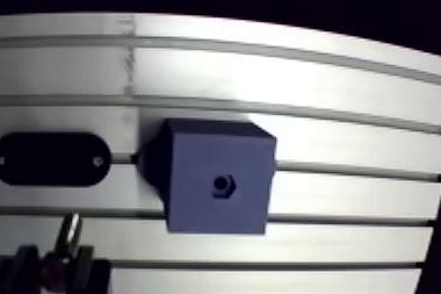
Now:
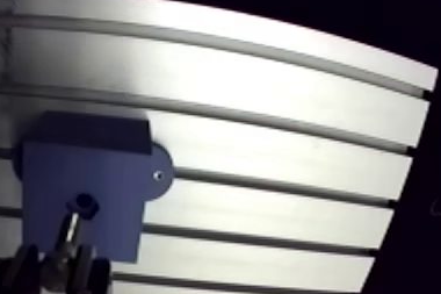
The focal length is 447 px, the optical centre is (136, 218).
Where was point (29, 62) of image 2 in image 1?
[150, 76]
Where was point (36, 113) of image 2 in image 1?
[157, 121]
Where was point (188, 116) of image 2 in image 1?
[282, 117]
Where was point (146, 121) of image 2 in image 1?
[252, 123]
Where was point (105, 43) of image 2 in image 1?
[215, 59]
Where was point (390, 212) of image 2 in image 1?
out of view
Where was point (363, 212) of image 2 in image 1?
[420, 187]
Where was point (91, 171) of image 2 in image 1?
[229, 155]
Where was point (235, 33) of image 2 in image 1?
[311, 46]
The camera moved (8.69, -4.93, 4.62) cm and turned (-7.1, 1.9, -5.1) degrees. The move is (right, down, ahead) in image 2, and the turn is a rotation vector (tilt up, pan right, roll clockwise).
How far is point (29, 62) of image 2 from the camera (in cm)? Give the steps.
Match in image 1: (150, 76)
Lens distortion: too large to triangulate
Depth by eye ≈ 28.9 cm
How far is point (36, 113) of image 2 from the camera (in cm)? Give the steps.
Match in image 1: (157, 121)
Lens distortion: too large to triangulate
Depth by eye ≈ 30.8 cm
